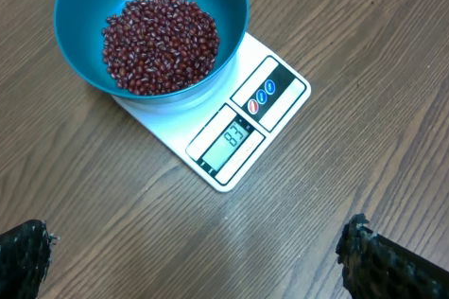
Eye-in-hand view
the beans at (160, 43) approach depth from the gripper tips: 244 mm
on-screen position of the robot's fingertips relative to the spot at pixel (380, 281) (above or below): above
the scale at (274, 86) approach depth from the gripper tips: 243 mm
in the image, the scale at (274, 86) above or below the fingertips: above
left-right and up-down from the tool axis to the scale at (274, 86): right: 80 mm, then down: 31 mm
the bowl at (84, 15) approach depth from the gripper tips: 242 mm
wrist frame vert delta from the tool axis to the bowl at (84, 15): up: 41 mm
